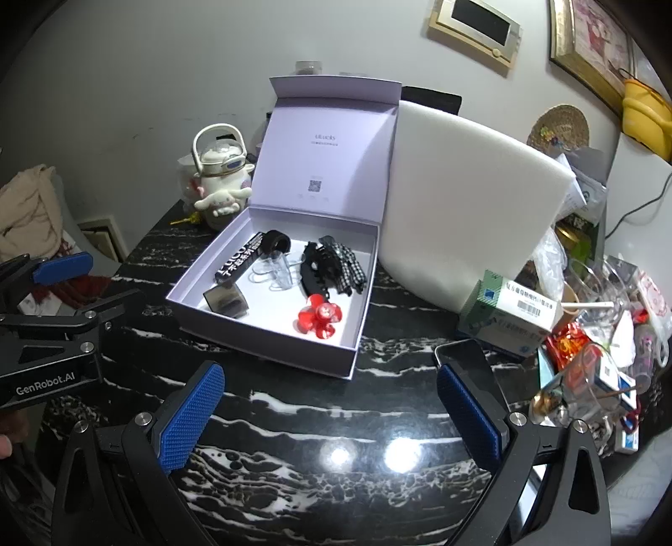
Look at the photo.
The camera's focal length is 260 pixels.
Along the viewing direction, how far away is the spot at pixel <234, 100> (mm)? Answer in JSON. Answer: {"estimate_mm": 481}
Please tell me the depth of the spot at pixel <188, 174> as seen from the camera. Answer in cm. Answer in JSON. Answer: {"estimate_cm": 40.6}
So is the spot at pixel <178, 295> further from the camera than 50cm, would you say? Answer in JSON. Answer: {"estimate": false}
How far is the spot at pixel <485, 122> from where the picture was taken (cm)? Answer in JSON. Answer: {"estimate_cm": 47.0}
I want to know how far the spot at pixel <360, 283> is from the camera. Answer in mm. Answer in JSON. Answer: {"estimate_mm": 349}
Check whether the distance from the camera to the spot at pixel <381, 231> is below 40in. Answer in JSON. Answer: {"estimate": true}
